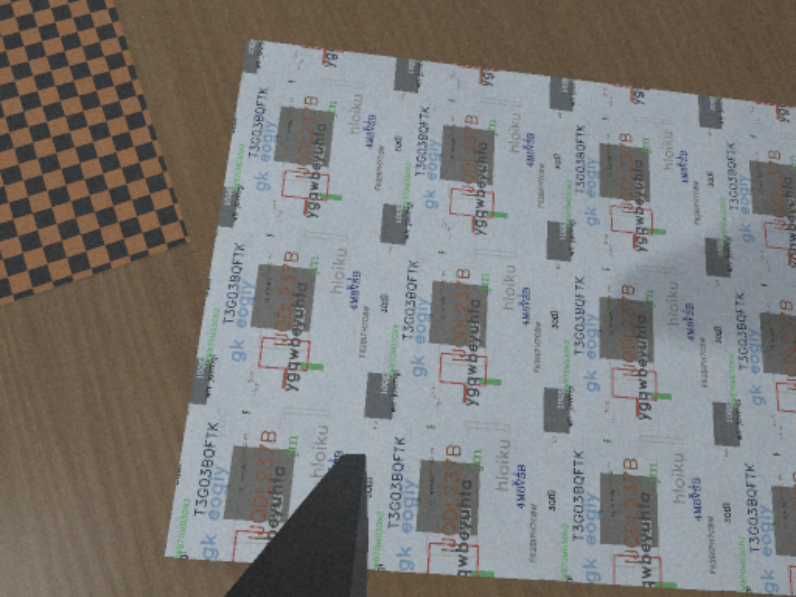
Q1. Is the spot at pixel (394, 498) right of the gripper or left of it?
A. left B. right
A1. A. left

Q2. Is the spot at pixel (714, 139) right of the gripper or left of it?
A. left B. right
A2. B. right

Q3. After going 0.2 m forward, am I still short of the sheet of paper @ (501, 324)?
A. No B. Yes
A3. A. No

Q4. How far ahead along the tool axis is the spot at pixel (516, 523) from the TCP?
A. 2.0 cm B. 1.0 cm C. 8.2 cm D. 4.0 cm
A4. C. 8.2 cm

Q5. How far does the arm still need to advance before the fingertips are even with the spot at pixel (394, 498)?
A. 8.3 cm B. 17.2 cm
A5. A. 8.3 cm

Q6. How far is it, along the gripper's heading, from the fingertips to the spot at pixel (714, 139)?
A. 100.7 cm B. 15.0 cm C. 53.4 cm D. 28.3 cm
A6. B. 15.0 cm

